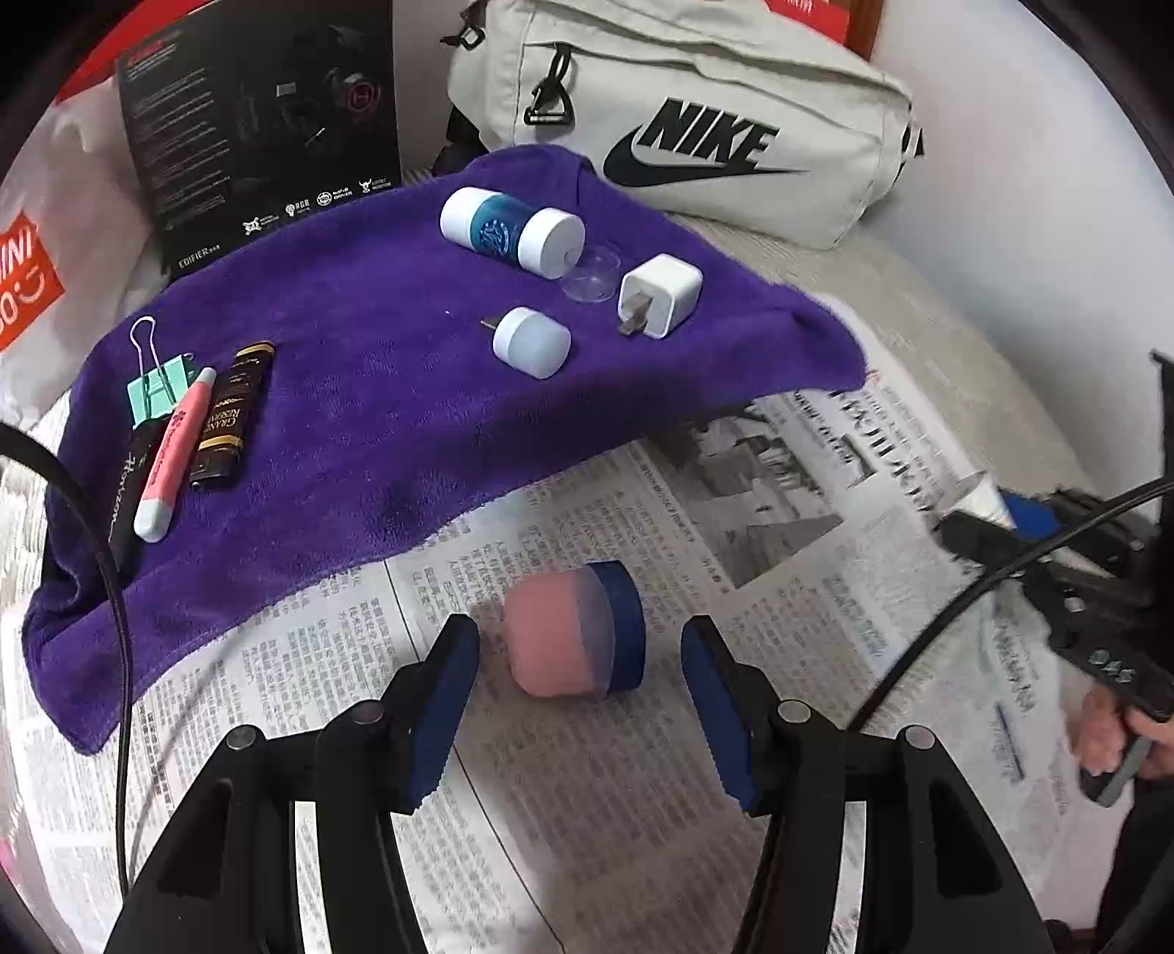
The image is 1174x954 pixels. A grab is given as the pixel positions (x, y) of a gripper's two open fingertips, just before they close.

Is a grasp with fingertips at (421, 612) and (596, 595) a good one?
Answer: No

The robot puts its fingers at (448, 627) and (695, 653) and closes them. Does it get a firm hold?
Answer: Yes

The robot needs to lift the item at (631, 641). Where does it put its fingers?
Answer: [[470, 638], [670, 627]]

